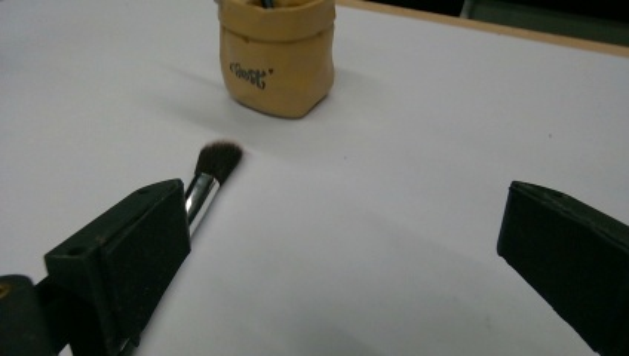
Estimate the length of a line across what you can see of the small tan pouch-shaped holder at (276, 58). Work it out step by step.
Real span ≈ 7.9 cm
Opposite edges: (220, 59), (331, 59)
Span in pixels = 331 − 220 = 111 px
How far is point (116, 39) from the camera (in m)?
0.344
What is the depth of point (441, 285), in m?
0.145
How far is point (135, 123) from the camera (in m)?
0.237
